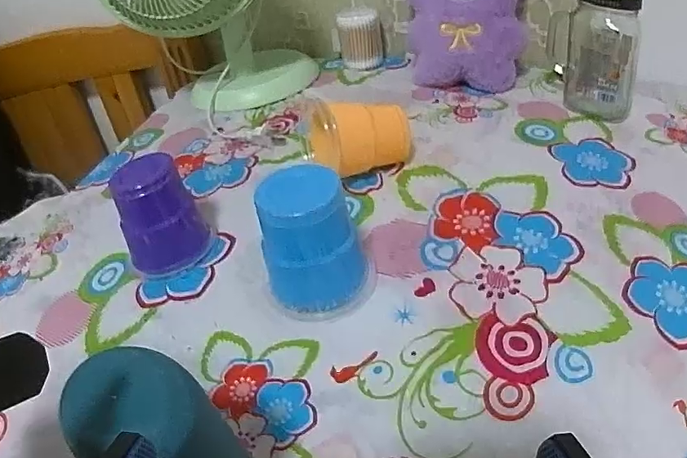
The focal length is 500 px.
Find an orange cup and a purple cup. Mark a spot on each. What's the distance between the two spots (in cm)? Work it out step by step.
Orange cup: at (350, 137), depth ~ 38.4 cm
Purple cup: at (165, 230), depth ~ 34.7 cm
Difference across the image ~ 15.6 cm
Depth difference = 38.4 - 34.7 = 3.7 cm
Distance = sqrt(difference across the image**2 + depth difference**2) = sqrt(15.6**2 + 3.7**2) = 16.0 cm
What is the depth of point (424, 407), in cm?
26.9
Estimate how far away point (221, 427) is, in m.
0.19
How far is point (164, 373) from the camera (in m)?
0.17
